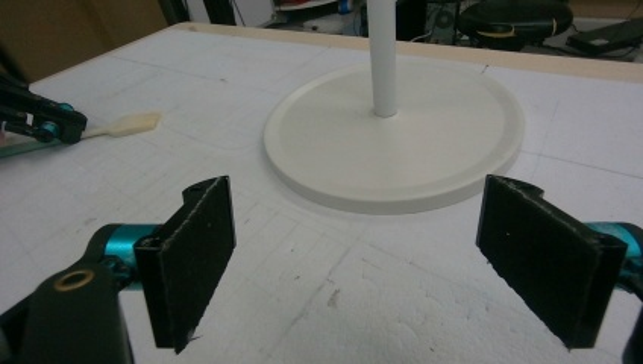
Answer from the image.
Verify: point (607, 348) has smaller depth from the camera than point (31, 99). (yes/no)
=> Yes
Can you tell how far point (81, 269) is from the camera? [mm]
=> Approx. 61 mm
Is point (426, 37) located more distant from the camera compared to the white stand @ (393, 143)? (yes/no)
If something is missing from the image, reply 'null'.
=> Yes
